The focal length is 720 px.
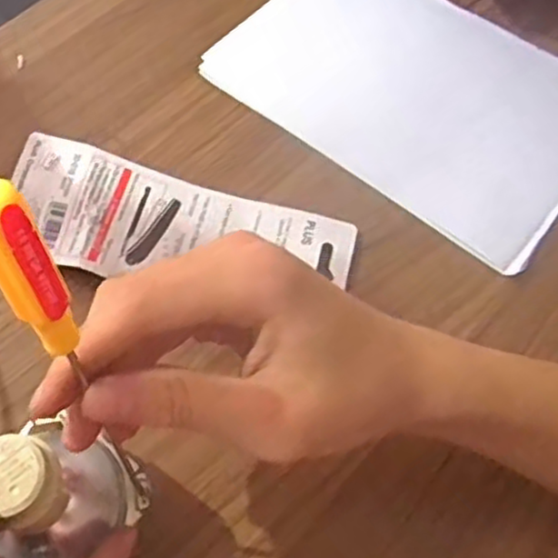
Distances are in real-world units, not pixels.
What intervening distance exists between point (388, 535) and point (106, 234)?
189 mm

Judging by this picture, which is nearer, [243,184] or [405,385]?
[405,385]

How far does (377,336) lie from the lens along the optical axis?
0.830 ft

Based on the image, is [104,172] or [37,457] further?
[104,172]

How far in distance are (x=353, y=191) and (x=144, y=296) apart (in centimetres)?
20.5

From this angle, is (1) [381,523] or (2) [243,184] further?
(2) [243,184]

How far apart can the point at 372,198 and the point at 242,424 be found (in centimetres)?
20.3

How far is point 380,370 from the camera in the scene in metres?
0.246

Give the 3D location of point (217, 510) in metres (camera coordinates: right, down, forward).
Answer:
(-0.028, 0.100, 0.323)

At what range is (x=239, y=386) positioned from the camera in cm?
23.2

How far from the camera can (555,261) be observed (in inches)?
16.02

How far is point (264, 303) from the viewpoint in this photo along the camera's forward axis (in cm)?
23.0

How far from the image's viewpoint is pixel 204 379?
231 mm

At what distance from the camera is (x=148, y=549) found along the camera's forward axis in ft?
1.024

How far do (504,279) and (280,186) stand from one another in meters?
0.125

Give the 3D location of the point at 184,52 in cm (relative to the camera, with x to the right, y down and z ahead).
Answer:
(-5.8, -13.9, 43.1)

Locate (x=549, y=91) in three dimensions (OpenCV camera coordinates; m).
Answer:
(0.169, -0.120, 0.476)

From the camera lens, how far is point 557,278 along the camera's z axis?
0.405 meters

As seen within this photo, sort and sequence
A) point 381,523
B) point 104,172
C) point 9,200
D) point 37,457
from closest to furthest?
1. point 9,200
2. point 37,457
3. point 381,523
4. point 104,172

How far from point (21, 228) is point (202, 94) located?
0.882 feet

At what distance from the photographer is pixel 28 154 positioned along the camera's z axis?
0.373 m

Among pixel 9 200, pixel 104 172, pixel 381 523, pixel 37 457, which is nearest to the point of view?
pixel 9 200

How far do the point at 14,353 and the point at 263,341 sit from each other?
0.515 ft
